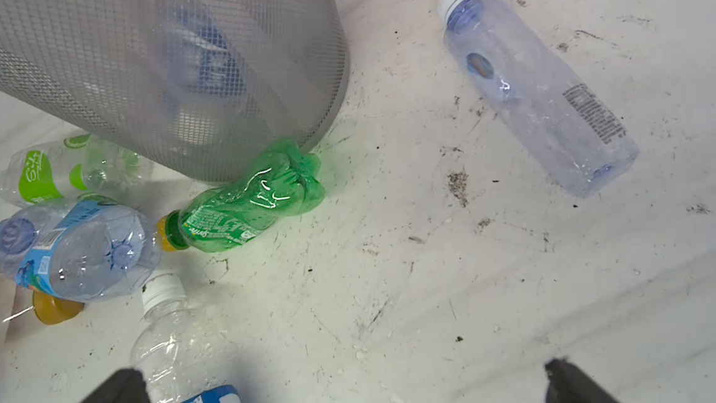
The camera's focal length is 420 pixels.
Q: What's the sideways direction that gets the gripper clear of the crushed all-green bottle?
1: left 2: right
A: 2
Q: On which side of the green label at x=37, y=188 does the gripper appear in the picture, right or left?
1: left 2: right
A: 2
